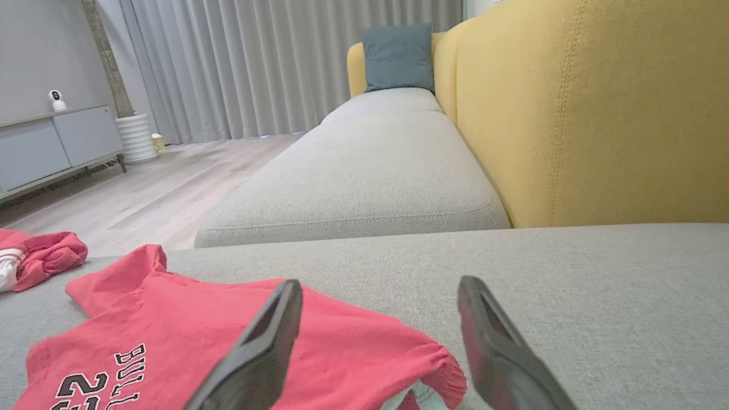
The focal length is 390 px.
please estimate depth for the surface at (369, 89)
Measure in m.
The surface at (369, 89) sits about 2.75 metres away.
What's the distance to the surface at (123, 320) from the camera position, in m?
It's about 0.28 metres away.
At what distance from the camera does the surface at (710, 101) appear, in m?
It's roughly 0.47 metres from the lens.
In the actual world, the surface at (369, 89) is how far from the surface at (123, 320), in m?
It comes to 2.62 metres.
